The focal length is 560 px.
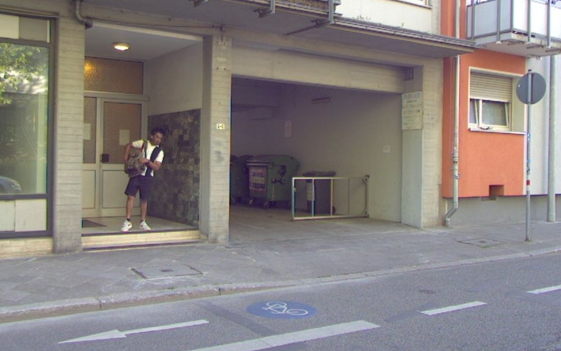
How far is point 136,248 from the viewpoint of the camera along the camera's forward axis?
27.4 feet

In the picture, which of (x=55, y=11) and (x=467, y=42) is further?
(x=467, y=42)

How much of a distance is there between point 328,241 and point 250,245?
1.53 metres

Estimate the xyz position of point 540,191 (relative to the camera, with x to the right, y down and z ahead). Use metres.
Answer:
(6.58, 0.37, 15.48)

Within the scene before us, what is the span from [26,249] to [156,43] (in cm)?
427

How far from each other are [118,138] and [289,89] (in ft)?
21.4

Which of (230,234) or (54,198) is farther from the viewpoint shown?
(230,234)

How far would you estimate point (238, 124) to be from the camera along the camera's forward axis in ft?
60.3

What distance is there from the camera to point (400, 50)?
476 inches

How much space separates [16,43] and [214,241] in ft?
14.1

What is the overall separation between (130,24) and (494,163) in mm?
9211

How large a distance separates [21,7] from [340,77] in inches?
258

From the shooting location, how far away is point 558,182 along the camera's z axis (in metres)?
15.6

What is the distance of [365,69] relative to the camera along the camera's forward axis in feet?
40.4

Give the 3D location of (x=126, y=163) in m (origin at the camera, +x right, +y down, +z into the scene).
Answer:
(-2.47, -0.19, 8.81)

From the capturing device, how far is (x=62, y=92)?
7799 mm

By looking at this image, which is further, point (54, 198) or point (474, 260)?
point (474, 260)

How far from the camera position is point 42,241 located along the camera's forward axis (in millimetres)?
7840

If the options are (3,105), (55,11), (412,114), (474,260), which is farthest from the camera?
(412,114)

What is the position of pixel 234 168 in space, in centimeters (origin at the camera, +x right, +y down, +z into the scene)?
(-139, -21, 1649)

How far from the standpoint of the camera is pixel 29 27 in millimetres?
7581

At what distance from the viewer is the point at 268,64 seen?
422 inches

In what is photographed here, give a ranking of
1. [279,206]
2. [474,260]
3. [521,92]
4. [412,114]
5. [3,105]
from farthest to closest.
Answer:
[279,206] > [412,114] > [521,92] > [3,105] > [474,260]
